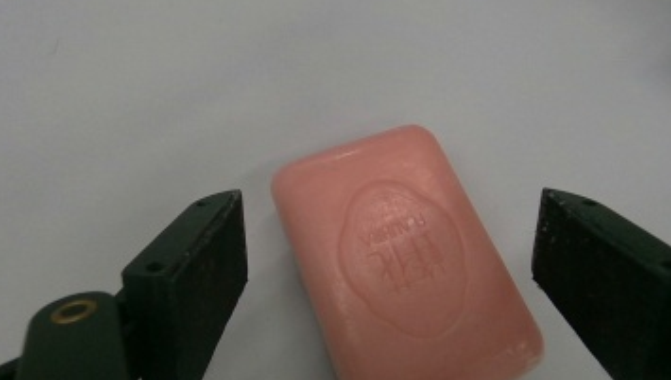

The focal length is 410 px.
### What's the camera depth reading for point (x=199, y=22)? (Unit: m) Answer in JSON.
{"result_m": 0.172}

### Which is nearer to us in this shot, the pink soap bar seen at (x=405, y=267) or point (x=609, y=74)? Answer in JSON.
{"result": "pink soap bar seen at (x=405, y=267)"}

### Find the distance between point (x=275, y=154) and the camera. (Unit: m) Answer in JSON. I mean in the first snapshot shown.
{"result_m": 0.149}

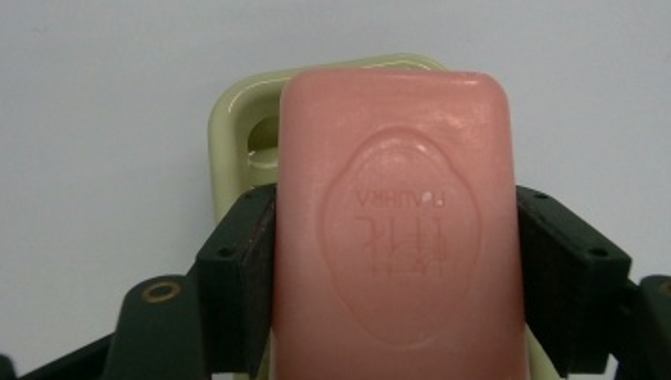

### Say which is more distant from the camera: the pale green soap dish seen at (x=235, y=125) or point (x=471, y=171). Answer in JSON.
{"result": "pale green soap dish seen at (x=235, y=125)"}

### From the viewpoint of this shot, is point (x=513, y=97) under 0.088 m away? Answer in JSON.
{"result": false}

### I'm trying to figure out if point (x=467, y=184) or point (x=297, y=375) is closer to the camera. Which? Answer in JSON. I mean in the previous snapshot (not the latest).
{"result": "point (x=297, y=375)"}

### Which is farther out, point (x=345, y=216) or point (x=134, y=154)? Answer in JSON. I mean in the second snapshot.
{"result": "point (x=134, y=154)"}

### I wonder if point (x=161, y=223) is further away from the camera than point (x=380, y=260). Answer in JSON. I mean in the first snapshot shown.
{"result": true}

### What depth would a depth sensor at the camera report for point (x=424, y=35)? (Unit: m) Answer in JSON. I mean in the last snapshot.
{"result_m": 0.183}

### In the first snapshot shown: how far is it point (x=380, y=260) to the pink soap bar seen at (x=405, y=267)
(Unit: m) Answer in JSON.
{"result_m": 0.007}

